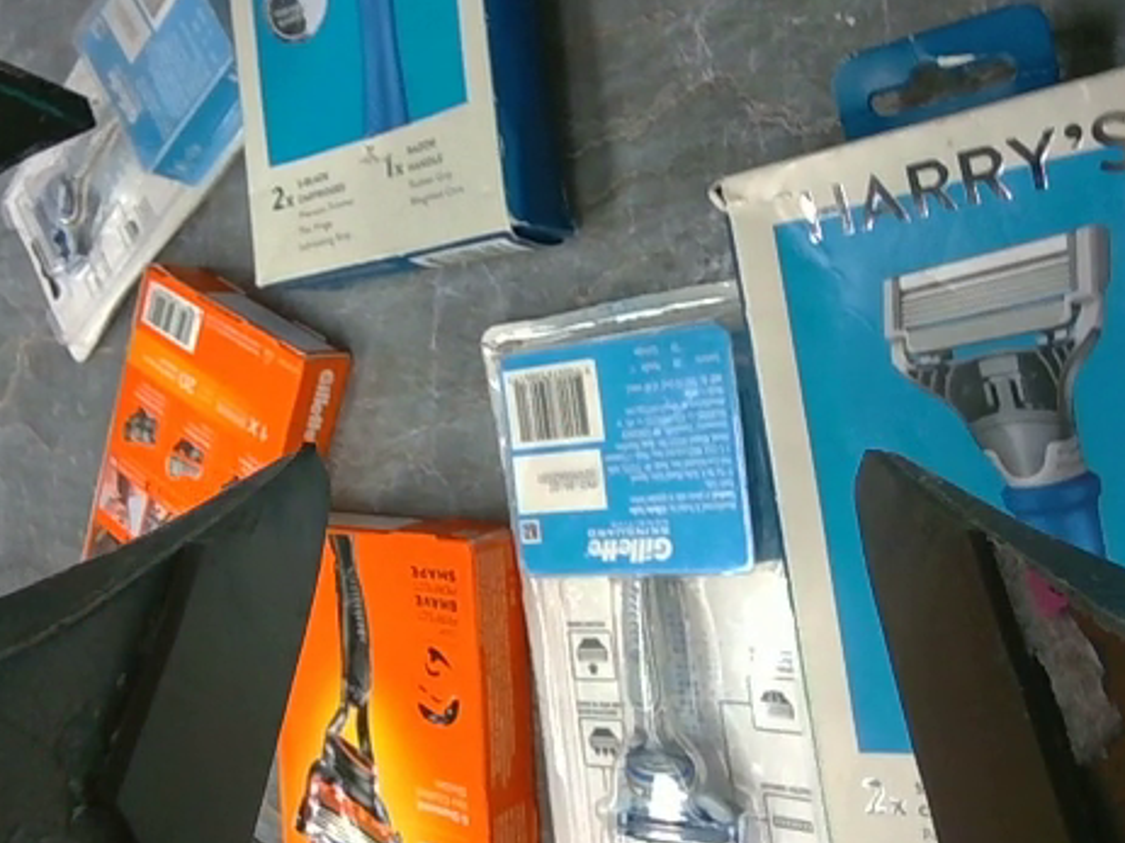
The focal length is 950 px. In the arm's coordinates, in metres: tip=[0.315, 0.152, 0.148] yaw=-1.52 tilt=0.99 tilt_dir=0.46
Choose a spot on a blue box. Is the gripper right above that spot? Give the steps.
Blue box: pixel (156, 47)
Going straight down, the gripper lands at: (802, 427)
Error right in the image ≈ -0.269 m
Error up in the image ≈ 0.143 m
Image right, in the arm's axes = (cos(yaw), sin(yaw)) = (cos(-1.52), sin(-1.52)) = (0.051, -0.999)
Image up, in the arm's axes = (-sin(yaw), cos(yaw)) = (0.999, 0.051)
Move = error right × image right + error up × image up = -0.269 × (0.051, -0.999) + 0.143 × (0.999, 0.051) = (0.129, 0.276) m
Goal = tip + move = (0.315, 0.152) + (0.129, 0.276) = (0.444, 0.428) m
Length of the move = √(0.129² + 0.276²) = 0.305 m
Lined up (within 0.02 m)? 0.305 ≥ 0.02, so no
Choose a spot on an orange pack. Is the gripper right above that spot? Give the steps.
Orange pack: pixel (404, 747)
Going straight down, the gripper lands at: (802, 427)
Error right in the image ≈ -0.144 m
Error up in the image ≈ -0.115 m
Image right, in the arm's axes = (cos(yaw), sin(yaw)) = (cos(-1.52), sin(-1.52)) = (0.051, -0.999)
Image up, in the arm's axes = (-sin(yaw), cos(yaw)) = (0.999, 0.051)
Move = error right × image right + error up × image up = -0.144 × (0.051, -0.999) + (-0.115) × (0.999, 0.051) = (-0.122, 0.138) m
Goal = tip + move = (0.315, 0.152) + (-0.122, 0.138) = (0.193, 0.290) m
Length of the move = √((-0.122)² + 0.138²) = 0.184 m
Lined up (within 0.02 m)? 0.184 ≥ 0.02, so no
